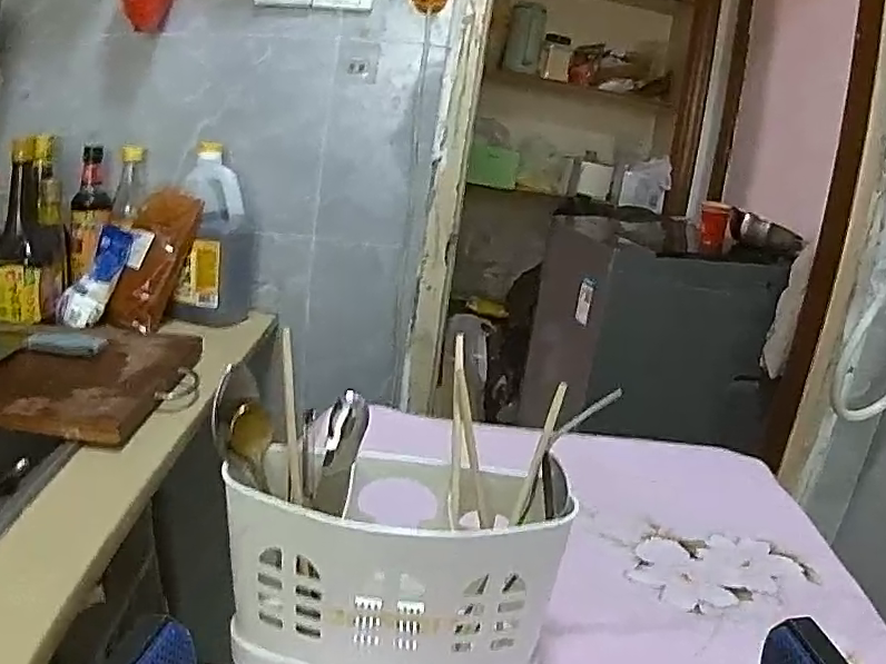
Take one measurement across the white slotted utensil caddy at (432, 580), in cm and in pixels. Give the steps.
Physical size ≈ 17.4 cm
Edge pixels: (231, 560), (550, 593)
Apparent size = √((550 − 231)² + (593 − 560)²) = 321 px
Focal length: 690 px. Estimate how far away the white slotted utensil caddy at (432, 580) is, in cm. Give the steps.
Distance = focal length × physical size / apparent size = 690 × 17.4 / 321 = 37.4 cm
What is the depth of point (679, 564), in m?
0.554
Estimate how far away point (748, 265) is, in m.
1.403
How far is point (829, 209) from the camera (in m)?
1.095
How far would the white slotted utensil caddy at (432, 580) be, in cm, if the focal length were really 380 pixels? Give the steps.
Distance = focal length × physical size / apparent size = 380 × 17.4 / 321 = 20.6 cm
